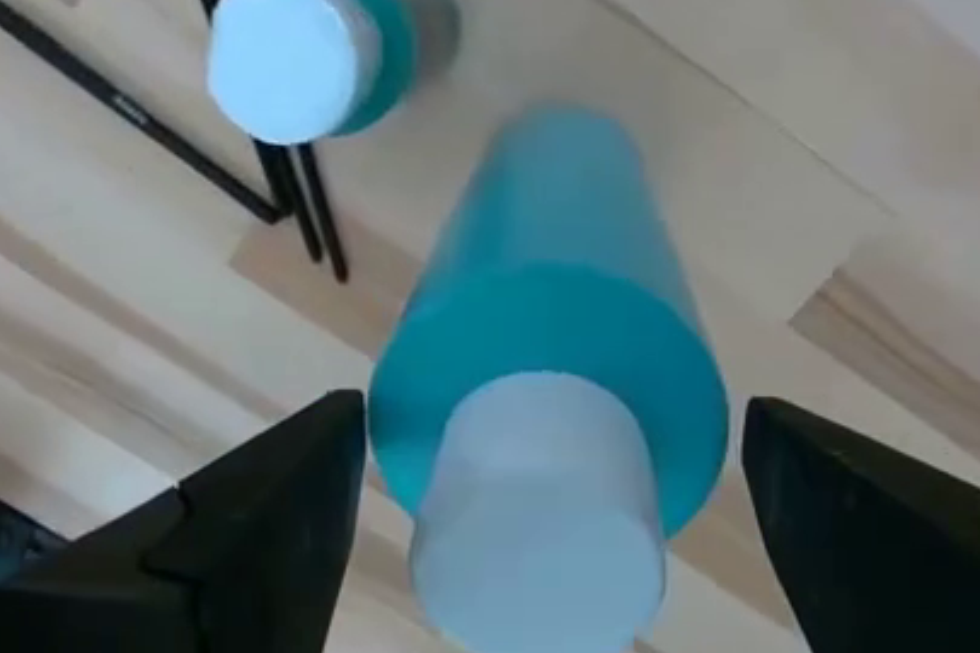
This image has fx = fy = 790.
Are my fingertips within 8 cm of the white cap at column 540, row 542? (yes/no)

Yes.

